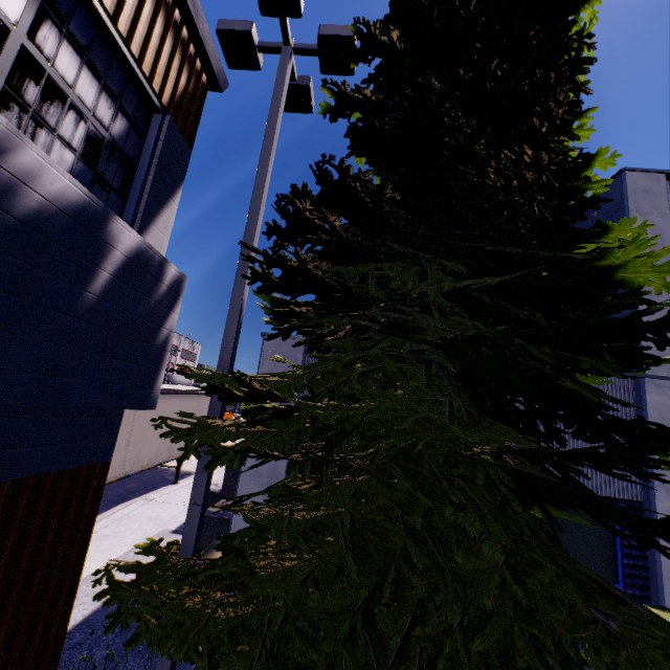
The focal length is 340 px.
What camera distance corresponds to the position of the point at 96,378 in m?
2.63

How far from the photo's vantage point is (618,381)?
714 cm

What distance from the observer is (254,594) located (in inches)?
102

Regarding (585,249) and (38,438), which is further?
(585,249)

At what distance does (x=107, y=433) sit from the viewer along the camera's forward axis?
3096 millimetres

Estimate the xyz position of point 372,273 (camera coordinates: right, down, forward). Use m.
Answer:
(0.43, -0.70, 3.83)

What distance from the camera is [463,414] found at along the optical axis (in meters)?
3.09

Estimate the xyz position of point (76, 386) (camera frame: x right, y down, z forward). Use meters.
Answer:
(-1.89, 0.38, 2.45)

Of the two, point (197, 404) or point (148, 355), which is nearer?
point (148, 355)

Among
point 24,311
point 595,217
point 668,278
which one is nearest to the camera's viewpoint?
point 24,311

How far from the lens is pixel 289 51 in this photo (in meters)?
5.93

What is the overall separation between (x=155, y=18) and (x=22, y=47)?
5.00 ft

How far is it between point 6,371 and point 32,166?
3.95 feet

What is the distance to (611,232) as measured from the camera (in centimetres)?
431

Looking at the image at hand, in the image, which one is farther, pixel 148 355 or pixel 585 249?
pixel 585 249

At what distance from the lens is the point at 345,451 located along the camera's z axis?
2873 mm

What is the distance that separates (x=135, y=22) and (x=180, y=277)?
222 centimetres

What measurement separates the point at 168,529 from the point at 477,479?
31.6 feet

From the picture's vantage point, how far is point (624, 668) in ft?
5.96

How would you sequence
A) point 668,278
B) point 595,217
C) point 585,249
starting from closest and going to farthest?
point 585,249, point 668,278, point 595,217

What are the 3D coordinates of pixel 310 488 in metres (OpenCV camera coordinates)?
(-0.23, 1.46, 3.18)

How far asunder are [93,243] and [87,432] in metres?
1.60

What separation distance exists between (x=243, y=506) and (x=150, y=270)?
225 centimetres
